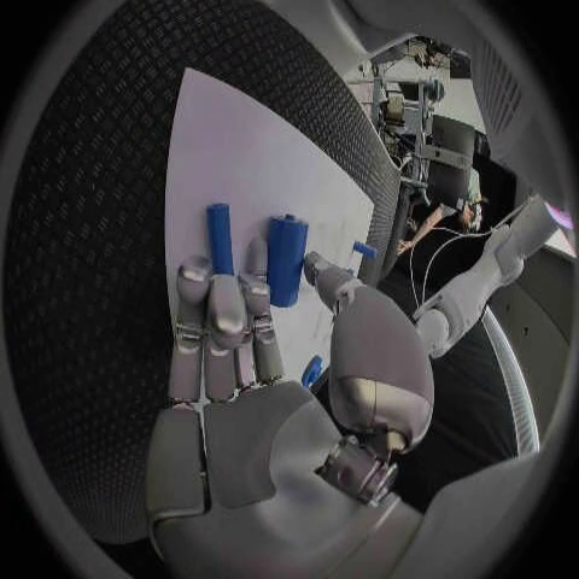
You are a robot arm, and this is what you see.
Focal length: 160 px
Determine whether the thicker blue cylinder is located at a distance greater than 6.7 inches from the camera.
No.

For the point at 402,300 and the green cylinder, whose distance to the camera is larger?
Not in this picture.

distance camera the thin blue rod at 221,237
3.5 inches.

